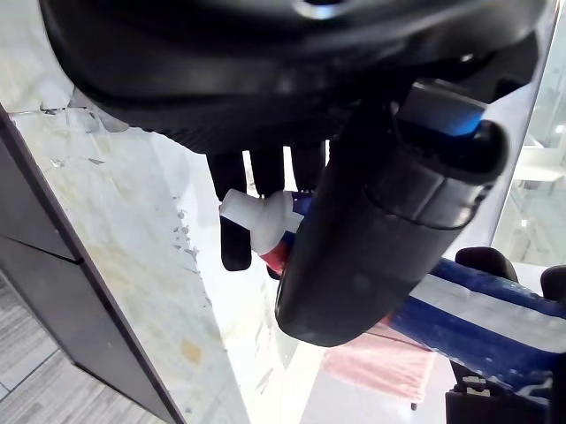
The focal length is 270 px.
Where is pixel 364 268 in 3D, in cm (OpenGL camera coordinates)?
(1.6, -1.0, -6.1)

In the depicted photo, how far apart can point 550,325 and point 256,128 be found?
0.302 feet

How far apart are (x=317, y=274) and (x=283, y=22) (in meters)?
0.051

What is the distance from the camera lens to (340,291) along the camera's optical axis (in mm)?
67

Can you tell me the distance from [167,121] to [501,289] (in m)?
0.101

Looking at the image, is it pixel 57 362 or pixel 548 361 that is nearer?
pixel 548 361

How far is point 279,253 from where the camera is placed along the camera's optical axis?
0.327 feet

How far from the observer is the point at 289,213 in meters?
0.102

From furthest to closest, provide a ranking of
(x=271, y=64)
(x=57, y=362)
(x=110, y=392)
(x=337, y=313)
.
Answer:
(x=110, y=392), (x=57, y=362), (x=337, y=313), (x=271, y=64)

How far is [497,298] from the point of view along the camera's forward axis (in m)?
0.076

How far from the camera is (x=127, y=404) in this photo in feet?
3.513

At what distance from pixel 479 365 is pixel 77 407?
1.261m

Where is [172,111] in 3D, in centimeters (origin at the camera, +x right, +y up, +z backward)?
(-2.7, 2.5, -6.0)

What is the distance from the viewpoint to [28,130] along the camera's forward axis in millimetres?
206

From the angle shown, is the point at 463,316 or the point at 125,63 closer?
the point at 125,63

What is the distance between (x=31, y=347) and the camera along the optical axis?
2.441 feet

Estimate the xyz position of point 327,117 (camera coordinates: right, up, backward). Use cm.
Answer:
(0.8, 2.5, -6.3)

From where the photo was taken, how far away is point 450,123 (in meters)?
0.049

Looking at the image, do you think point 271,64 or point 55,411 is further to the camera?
point 55,411

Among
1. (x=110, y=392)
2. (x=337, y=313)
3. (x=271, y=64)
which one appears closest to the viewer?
(x=271, y=64)

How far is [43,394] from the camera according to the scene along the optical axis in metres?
0.783

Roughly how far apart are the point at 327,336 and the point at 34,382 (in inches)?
43.49
